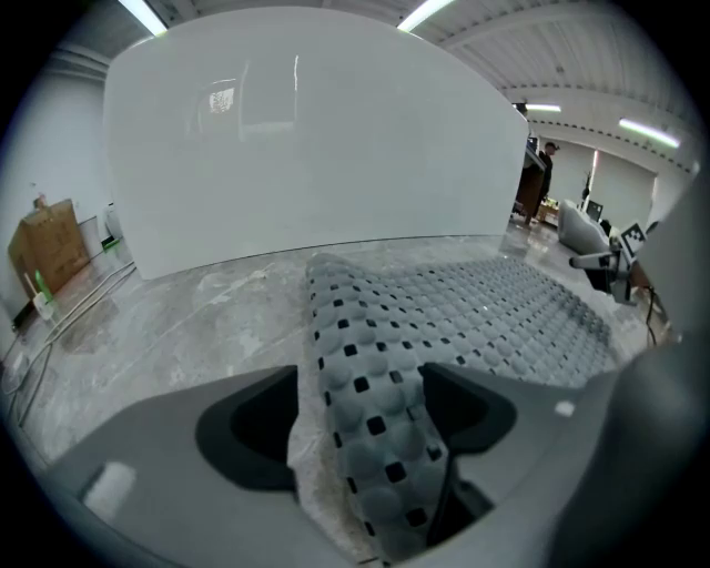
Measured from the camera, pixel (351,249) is 36 cm away.
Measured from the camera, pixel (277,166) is 25 cm away.
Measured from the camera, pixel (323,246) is 37 cm away.
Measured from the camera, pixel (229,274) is 25 cm away.
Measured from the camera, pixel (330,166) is 29 cm away.
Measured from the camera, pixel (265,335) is 16 cm away.
